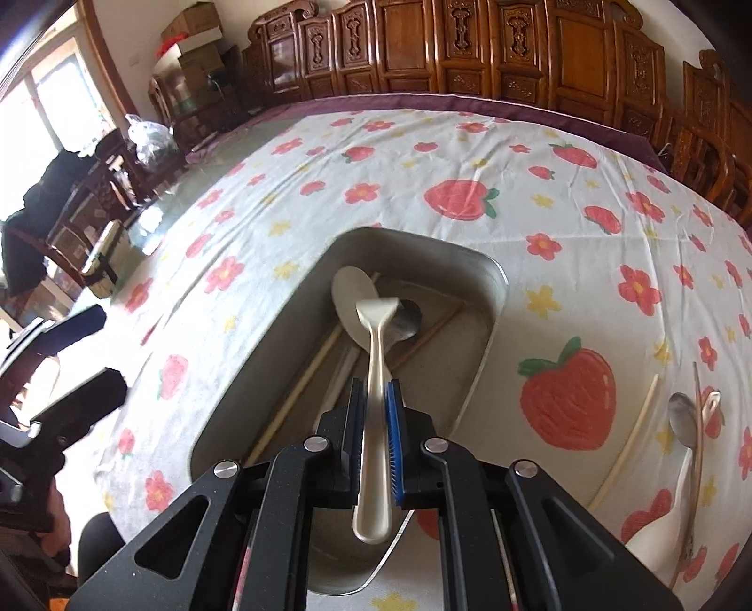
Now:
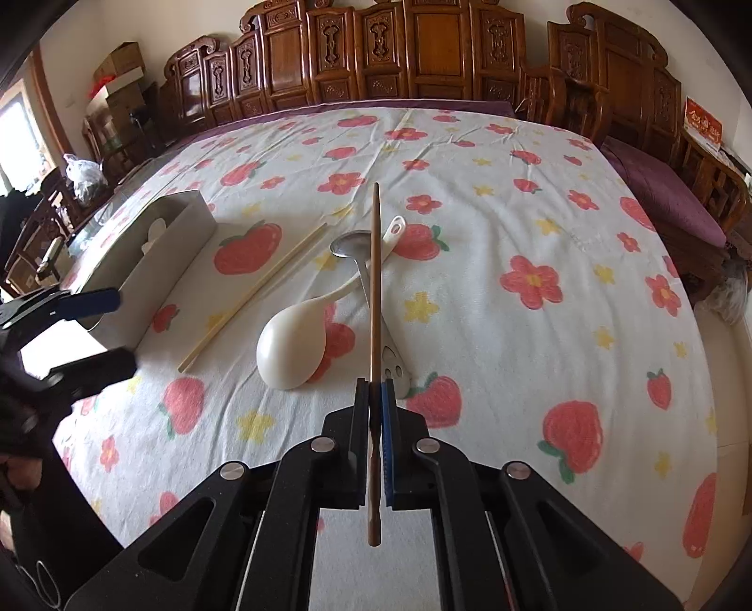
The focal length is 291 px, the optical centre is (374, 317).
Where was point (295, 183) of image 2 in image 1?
[583, 264]
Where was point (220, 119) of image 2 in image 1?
[317, 91]
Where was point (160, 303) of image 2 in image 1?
hidden
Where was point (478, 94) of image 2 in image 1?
[618, 122]
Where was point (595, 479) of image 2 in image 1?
out of view
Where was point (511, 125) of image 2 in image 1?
[704, 209]
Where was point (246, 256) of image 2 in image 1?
[578, 414]
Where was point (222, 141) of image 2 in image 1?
[368, 123]
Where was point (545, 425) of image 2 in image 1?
out of view
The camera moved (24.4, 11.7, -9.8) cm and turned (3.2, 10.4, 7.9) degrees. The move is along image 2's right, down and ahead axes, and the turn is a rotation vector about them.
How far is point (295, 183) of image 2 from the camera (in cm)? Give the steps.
Match in image 1: (583, 264)
Lens distortion: too large to triangulate
Depth: about 34.1 cm
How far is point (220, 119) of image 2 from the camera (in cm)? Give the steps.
Match in image 1: (317, 91)
Lens distortion: too large to triangulate
Depth: about 118.7 cm
